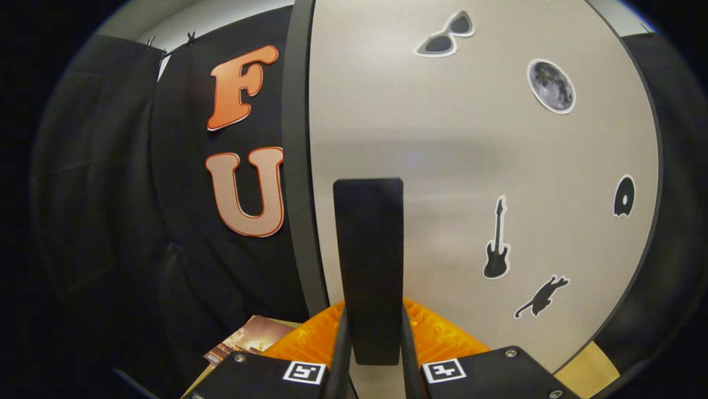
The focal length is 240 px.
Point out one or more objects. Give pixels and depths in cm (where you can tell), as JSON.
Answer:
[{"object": "moon", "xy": [551, 86]}, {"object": "shoe cabinet door", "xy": [413, 149], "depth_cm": 15.2}, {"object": "cat", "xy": [542, 297]}, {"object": "guitar", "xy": [497, 240], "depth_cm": 13.9}, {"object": "brownish printed card", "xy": [245, 339]}, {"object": "dark vertical door handle", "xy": [369, 266], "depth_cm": 11.5}]

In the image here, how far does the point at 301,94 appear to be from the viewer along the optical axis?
15.6cm

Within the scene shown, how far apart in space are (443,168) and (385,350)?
136mm

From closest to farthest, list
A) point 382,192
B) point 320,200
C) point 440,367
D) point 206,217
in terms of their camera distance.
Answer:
point 440,367 → point 382,192 → point 320,200 → point 206,217

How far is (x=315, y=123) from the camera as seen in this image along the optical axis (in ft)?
0.523

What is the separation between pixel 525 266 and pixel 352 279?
5.02 inches

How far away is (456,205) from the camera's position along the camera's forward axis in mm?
139

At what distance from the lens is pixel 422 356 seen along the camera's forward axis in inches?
2.94

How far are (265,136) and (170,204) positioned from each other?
0.536 metres

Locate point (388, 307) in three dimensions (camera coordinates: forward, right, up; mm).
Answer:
(116, 17, -66)

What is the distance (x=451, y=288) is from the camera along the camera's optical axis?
0.484ft

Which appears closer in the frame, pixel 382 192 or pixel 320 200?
pixel 382 192

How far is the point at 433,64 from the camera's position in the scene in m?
0.128

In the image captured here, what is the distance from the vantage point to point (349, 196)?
4.41 inches

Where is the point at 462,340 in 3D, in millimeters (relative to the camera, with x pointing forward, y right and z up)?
(81, 46, -72)

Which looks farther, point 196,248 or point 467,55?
point 196,248

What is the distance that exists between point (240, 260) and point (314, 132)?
0.698 meters

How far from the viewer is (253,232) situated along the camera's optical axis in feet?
2.241
